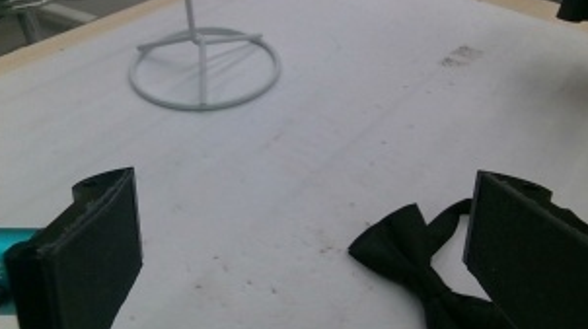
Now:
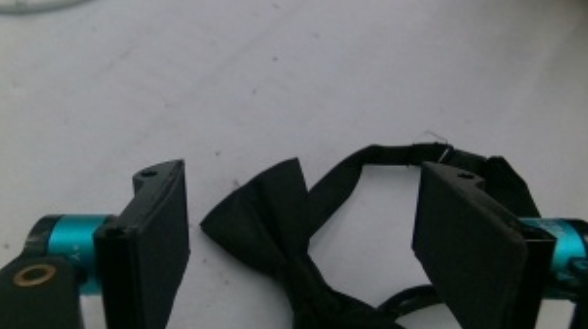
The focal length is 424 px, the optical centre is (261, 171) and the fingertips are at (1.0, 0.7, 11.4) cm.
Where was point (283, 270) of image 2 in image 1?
[414, 276]
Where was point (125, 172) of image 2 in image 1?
[288, 215]
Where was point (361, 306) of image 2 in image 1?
[476, 300]
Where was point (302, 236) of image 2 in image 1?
[426, 254]
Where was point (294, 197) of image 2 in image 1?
[417, 229]
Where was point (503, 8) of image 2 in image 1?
[554, 107]
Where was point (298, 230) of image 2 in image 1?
[423, 250]
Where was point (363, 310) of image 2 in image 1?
[478, 302]
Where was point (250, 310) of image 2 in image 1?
[391, 306]
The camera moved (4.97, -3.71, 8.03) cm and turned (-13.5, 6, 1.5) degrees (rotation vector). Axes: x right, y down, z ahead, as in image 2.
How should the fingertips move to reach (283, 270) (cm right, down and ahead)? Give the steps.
Same point in image 1: (414, 276)
Lens distortion: small
Corrected for the turn = (414, 276) rotated by (13.5, -6, -1.5) degrees = (363, 169)
Disparity in y = 169 − 270 = -101 px
Pixels from centre = 169 − 171 = -2 px
Depth = (focal length × move down − pixels from centre × move ahead) ÷ disparity = (424 × (-3.71) − (-2) × 8.03) ÷ (-101) = (-1573.04 − (-16.06)) ÷ (-101) = -1556.98 ÷ (-101) = 15.4 cm
Right of the camera = (x − centre x) × depth ÷ focal length = (283 − 261) × 15.4 ÷ 424 = 0.8 cm
Down from the camera = (y − centre y) × depth ÷ focal length = (270 − 171) × 15.4 ÷ 424 = 3.6 cm
From the fingertips = (right, down, depth) − fingertips = (0.8, 3.6, 15.4) − (1.0, 0.7, 11.4) = (-0.2, 2.9, 4.0) cm
If I closed now, would that point be between the fingertips? no
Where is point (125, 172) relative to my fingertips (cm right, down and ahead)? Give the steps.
Same point in image 1: (288, 215)
Lens distortion: small
Corrected for the turn = (288, 215) rotated by (13.5, -6, -1.5) degrees = (243, 114)
Disparity in x = 243 − 125 = 118 px
Pixels from centre = 243 − 261 = -18 px
Depth = (focal length × move right − pixels from centre × move ahead) ÷ disparity = (424 × 4.97 − (-18) × 8.03) ÷ 118 = (2107.28 − (-144.54)) ÷ 118 = 2251.82 ÷ 118 = 19.1 cm
Right of the camera = (x − centre x) × depth ÷ focal length = (125 − 261) × 19.1 ÷ 424 = -6.1 cm
Down from the camera = (y − centre y) × depth ÷ focal length = (172 − 171) × 19.1 ÷ 424 = 0.0 cm
From the fingertips = (right, down, depth) − fingertips = (-6.1, 0.0, 19.1) − (1.0, 0.7, 11.4) = (-7.1, -0.7, 7.7) cm
If I closed now, would that point be between the fingertips? no
